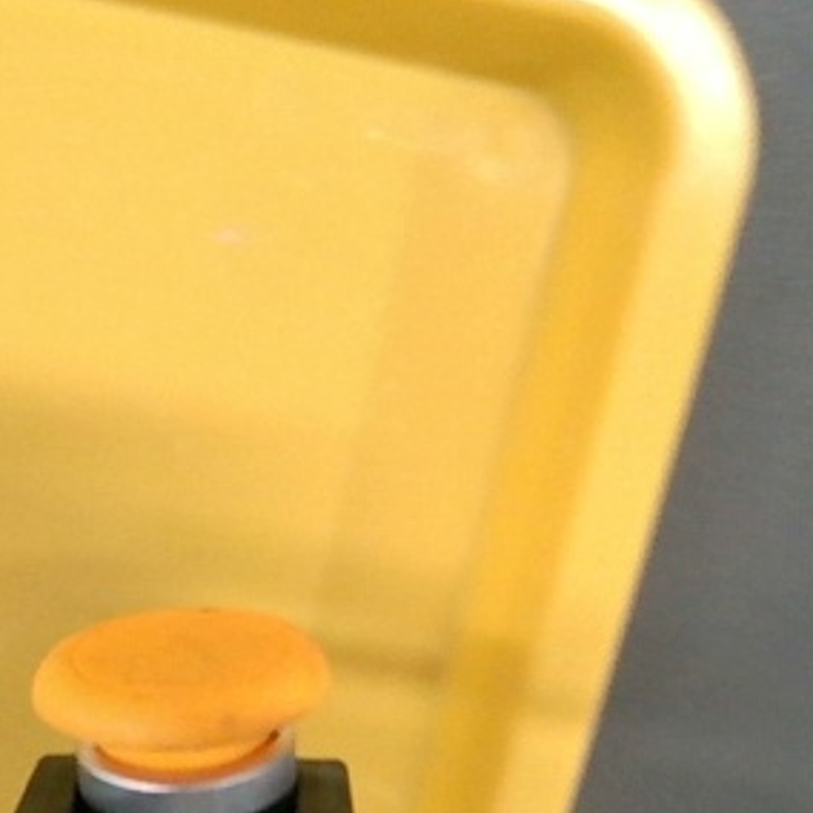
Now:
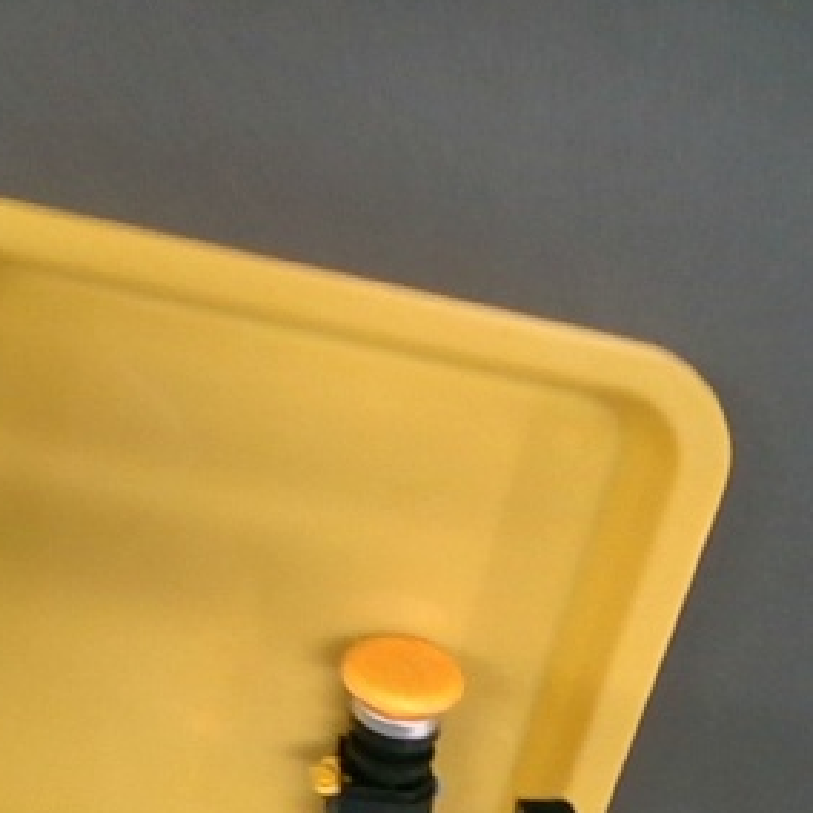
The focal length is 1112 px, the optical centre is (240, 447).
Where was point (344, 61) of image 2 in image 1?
out of view
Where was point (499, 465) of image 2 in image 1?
[382, 212]
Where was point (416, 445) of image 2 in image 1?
[250, 183]
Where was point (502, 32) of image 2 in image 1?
out of view
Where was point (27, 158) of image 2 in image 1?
out of view
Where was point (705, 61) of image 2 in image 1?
out of view
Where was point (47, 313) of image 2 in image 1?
out of view
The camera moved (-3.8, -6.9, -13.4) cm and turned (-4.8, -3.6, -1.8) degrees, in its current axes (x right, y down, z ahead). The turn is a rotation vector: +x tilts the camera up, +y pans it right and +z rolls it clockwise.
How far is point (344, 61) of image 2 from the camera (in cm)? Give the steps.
In image 1: out of view, so can't triangulate
Depth by eye ≈ 31.5 cm
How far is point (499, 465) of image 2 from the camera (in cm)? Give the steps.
In image 1: (382, 212)
Lens distortion: small
With the camera's turn undone = (382, 212) rotated by (4.8, 3.6, 1.8) degrees = (467, 116)
Parallax in y = 116 − 465 = -349 px
Pixels from centre = 116 − 447 = -331 px
Depth = (focal length × move down − pixels from centre × move ahead) / parallax = (1112 × (-6.9) − (-331) × (-13.4)) / (-349) = (-7672.8 − 4435.4) / (-349) = -12108.2 / (-349) = 34.7 cm
